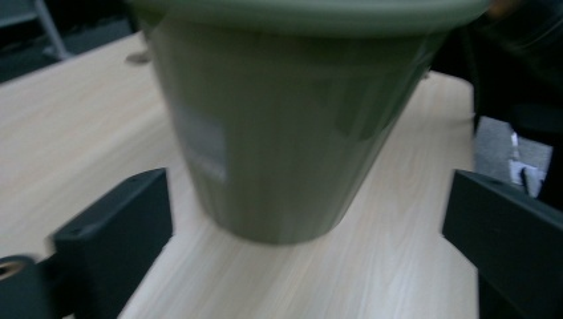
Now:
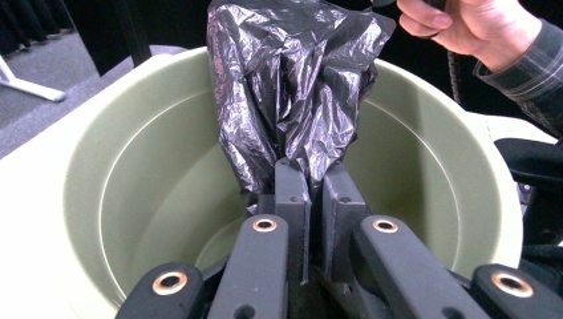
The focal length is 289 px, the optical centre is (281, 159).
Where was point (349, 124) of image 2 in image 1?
out of view
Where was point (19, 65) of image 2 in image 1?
[69, 43]
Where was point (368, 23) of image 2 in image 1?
out of view
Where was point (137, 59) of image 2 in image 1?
hidden
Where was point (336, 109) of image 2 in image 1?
out of view
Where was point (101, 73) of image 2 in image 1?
hidden
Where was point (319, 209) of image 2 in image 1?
out of view
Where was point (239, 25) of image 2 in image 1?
out of view
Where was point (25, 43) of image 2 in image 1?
[79, 25]
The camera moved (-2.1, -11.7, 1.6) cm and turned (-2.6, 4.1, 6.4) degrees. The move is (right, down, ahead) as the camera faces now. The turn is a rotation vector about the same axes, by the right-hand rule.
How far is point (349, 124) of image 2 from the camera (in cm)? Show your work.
Same point in image 1: out of view, so can't triangulate
Depth by eye ≈ 10.3 cm
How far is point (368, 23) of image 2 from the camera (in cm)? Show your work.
Same point in image 1: out of view, so can't triangulate
Depth by eye ≈ 13.4 cm
